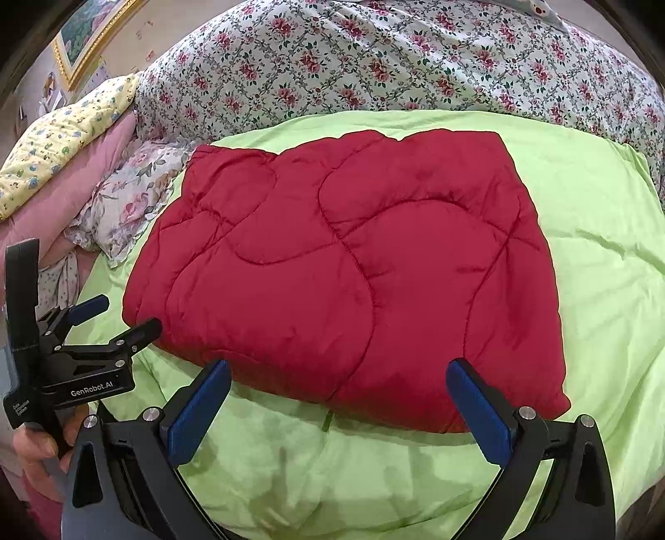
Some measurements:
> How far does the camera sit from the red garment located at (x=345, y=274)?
17.9 centimetres.
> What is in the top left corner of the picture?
It is part of a picture in a gold-coloured frame.
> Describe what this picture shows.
A folded, quilted red item lies on a light green sheet on a bed, with floral bedding around it and black gripper jaws with blue pads in the foreground.
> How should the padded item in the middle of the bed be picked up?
Grip a thick fold of the fabric firmly and lift slowly so it doesn't unfold or slip.
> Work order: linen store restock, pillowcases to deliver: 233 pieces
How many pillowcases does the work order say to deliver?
233 pieces
